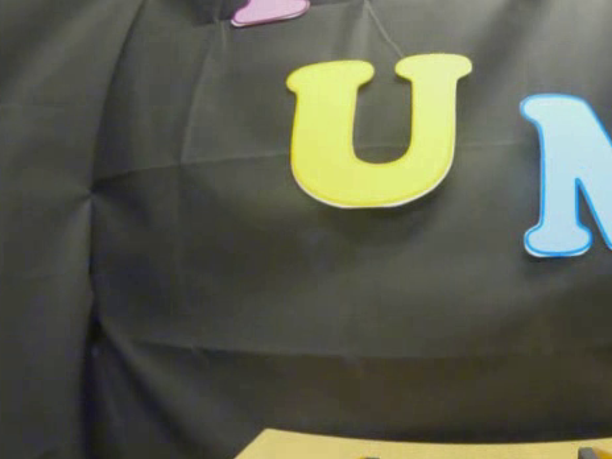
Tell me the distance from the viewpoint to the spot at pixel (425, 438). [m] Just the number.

0.707

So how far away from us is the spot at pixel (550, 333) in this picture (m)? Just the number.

0.628

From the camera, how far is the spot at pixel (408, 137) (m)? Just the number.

0.762

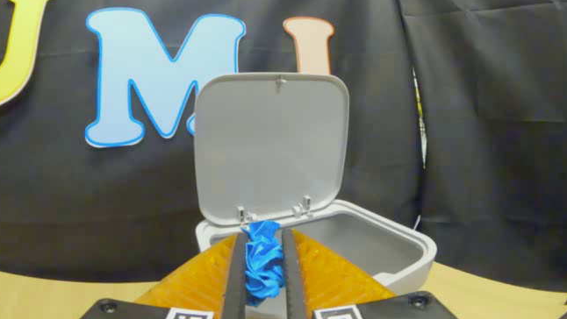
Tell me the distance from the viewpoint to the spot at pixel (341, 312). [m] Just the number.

0.076

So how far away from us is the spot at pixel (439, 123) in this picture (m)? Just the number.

0.727

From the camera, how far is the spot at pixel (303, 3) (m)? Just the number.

0.660

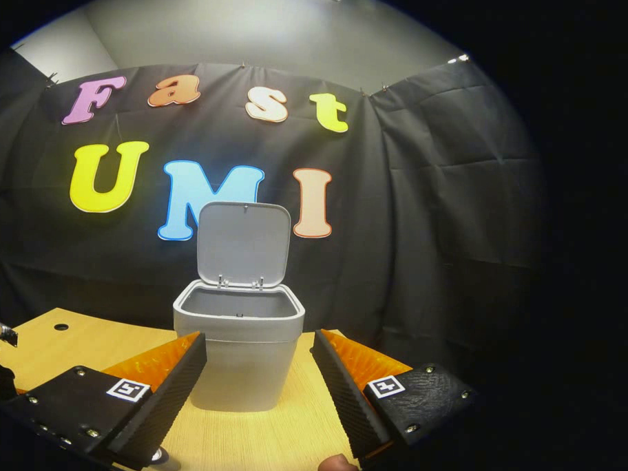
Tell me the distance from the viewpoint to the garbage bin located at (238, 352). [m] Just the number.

0.268

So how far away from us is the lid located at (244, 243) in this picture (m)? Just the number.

0.440

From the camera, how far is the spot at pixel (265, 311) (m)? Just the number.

0.466

